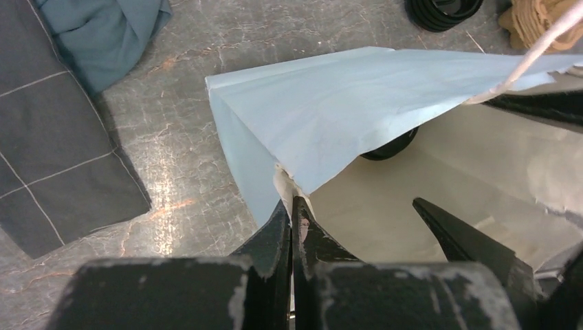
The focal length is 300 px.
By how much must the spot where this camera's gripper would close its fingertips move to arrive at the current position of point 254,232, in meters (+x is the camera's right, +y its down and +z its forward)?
(-0.053, 0.069, 0.244)

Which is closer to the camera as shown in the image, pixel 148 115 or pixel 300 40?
pixel 148 115

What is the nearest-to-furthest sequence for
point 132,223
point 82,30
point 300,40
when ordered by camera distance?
point 82,30 < point 132,223 < point 300,40

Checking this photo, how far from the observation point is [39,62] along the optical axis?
0.277 meters

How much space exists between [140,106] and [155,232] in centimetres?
15.2

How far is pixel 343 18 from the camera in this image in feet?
1.323

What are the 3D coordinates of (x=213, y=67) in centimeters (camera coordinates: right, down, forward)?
(-10.2, -12.1, 36.4)

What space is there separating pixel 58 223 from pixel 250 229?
0.212m

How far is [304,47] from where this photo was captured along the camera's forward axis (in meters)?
0.392

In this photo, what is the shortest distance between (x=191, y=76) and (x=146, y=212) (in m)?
0.170

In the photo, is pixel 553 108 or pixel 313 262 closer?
pixel 313 262

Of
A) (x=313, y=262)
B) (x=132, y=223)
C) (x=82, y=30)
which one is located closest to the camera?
(x=313, y=262)

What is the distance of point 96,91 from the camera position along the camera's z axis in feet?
1.063

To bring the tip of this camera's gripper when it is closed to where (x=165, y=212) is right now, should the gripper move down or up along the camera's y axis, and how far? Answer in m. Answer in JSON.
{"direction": "down", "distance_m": 0.038}

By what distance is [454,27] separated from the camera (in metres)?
0.452

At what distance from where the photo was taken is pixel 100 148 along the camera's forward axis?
0.313 metres

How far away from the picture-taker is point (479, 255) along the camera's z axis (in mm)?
160

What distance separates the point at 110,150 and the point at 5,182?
98 mm

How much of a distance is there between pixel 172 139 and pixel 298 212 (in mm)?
287

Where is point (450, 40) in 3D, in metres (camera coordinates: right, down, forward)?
(0.236, -0.193, 0.452)

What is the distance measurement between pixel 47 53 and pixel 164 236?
222 millimetres

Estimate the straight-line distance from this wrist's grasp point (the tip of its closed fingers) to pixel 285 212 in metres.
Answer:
0.030

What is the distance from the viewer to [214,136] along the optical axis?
371mm

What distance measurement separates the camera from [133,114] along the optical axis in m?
0.344

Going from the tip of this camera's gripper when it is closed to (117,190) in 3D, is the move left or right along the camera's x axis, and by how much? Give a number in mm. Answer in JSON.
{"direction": "left", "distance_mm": 197}

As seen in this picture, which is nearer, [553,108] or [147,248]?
[553,108]

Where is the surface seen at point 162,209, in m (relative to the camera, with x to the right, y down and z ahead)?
(-0.163, 0.053, 0.361)
